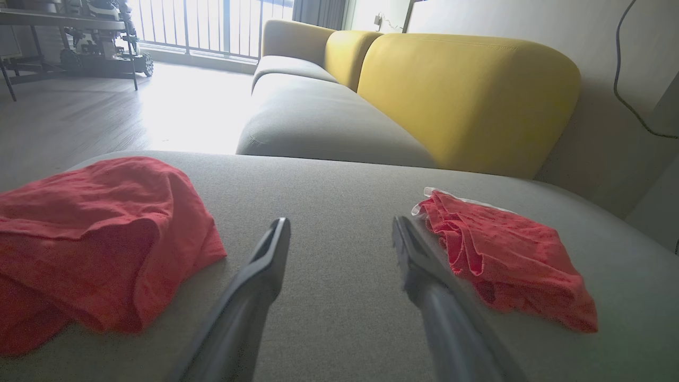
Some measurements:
Query: What's the camera's distance to the point at (378, 103)?
(A) 918 mm
(B) 1811 mm
(C) 654 mm
(D) 1290 mm
Result: D
Query: Seen from the camera, which is farther off, the point at (269, 14) or the point at (340, 276)?
(A) the point at (269, 14)
(B) the point at (340, 276)
Result: A
Query: Camera-to-point at (594, 360) range?
(A) 233 mm
(B) 65 mm
(C) 124 mm
(D) 440 mm
Result: A
